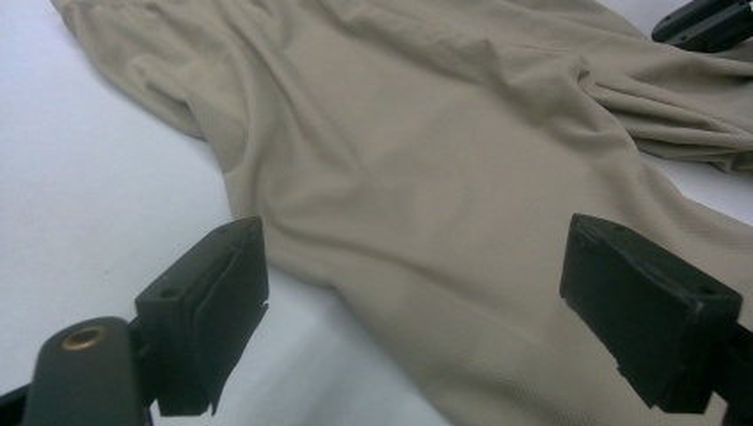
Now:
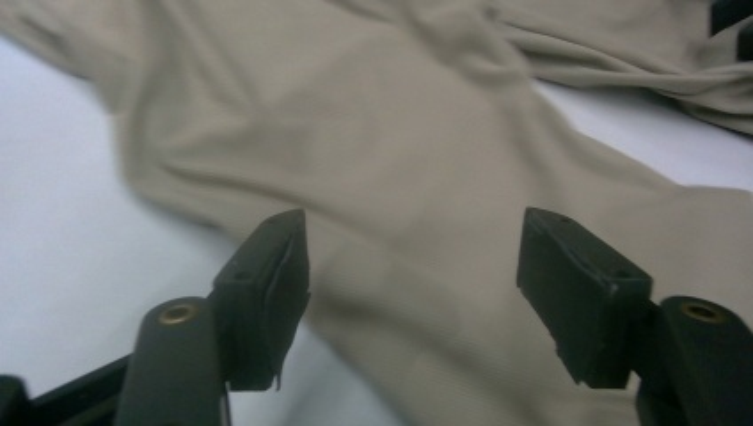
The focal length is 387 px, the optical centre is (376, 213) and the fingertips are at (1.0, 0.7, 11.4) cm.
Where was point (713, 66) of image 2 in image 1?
out of view
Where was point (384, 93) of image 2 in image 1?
[480, 154]
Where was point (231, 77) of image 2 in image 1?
[334, 138]
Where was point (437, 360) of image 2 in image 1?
out of view
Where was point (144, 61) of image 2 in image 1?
[257, 124]
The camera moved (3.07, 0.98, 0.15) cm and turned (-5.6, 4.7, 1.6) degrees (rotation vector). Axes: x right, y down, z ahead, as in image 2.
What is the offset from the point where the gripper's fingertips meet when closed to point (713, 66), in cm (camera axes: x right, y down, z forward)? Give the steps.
Match in image 1: out of view, so can't triangulate
Depth ≈ 21.7 cm
Right of the camera ≈ 19.1 cm
Down from the camera ≈ -8.3 cm
From the fingertips = (right, down, depth) - fingertips = (19.1, -8.3, 21.7) - (1.0, 0.7, 11.4) = (18.1, -9.0, 10.3) cm
If I closed now, would that point be between the fingertips? no
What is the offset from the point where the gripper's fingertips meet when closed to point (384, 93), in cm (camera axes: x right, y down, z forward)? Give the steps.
Match in image 1: (480, 154)
Lens distortion: small
Without the rotation = (480, 154) rotated by (5.6, -4.7, -1.6) degrees = (446, 114)
Parallax in x = 446 - 384 = 62 px
Pixels from centre = 446 - 376 = 70 px
Depth = (focal length × move right - pixels from centre × move ahead) / parallax = (387 × 3.07 - 70 × 0.15) / 62 = (1188.09 - 10.5) / 62 = 1177.59 / 62 = 19.0 cm
Right of the camera = (x - centre x) × depth / focal length = (384 - 376) × 19.0 / 387 = 0.4 cm
Down from the camera = (y - centre y) × depth / focal length = (93 - 213) × 19.0 / 387 = -5.9 cm
From the fingertips = (right, down, depth) - fingertips = (0.4, -5.9, 19.0) - (1.0, 0.7, 11.4) = (-0.6, -6.6, 7.6) cm
If I closed now, would that point be between the fingertips? no
